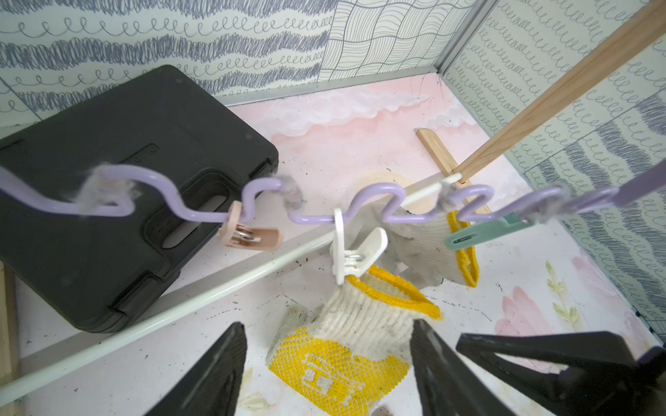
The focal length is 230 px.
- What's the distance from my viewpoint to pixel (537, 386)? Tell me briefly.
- Its depth is about 6.1 in.
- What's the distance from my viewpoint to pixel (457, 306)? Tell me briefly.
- Its depth is about 13.1 in.
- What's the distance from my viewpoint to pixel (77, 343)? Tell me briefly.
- Its depth is about 8.3 in.
